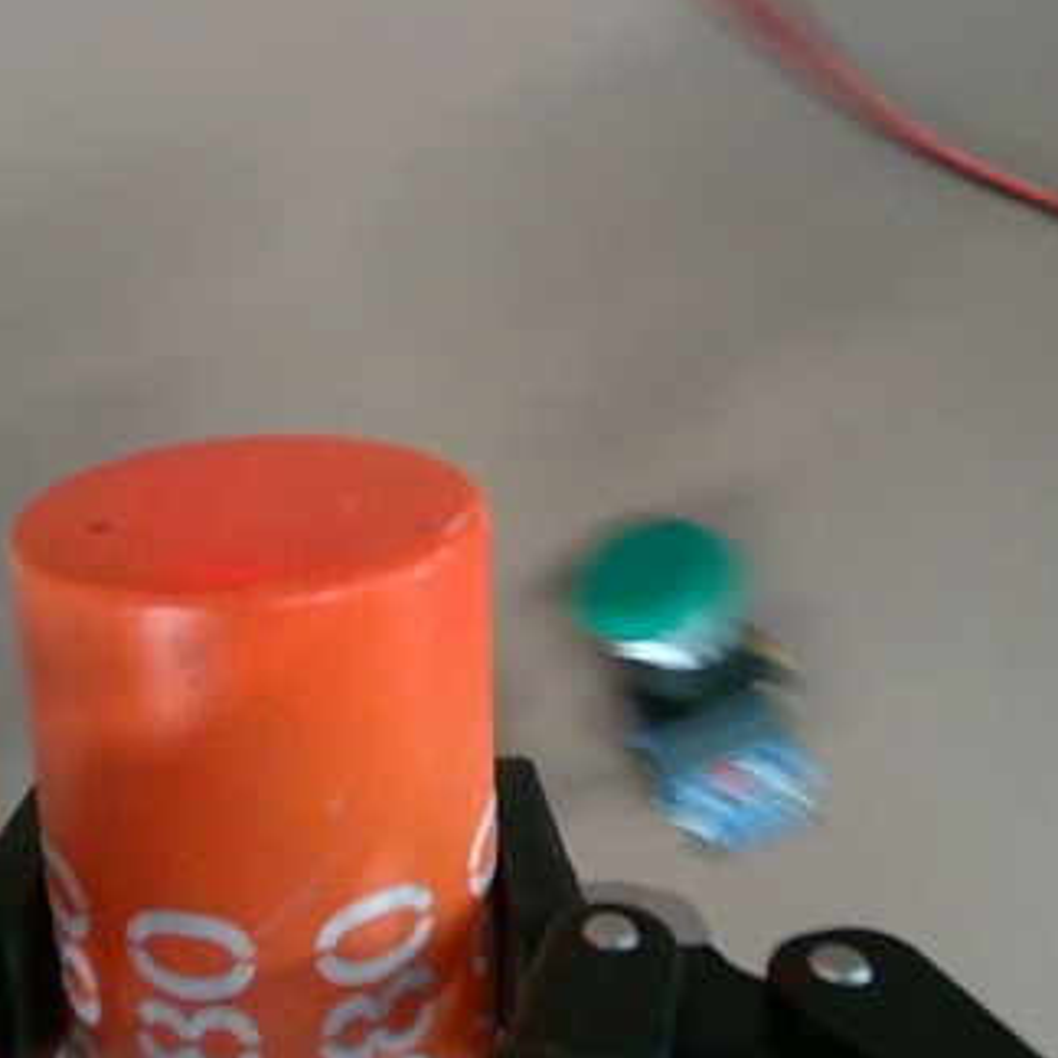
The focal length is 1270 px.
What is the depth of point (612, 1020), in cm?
9.9
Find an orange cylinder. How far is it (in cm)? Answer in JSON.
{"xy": [256, 615], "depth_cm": 10.1}
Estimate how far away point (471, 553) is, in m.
0.116
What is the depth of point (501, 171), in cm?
27.6
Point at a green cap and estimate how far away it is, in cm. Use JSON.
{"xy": [664, 576], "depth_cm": 29.0}
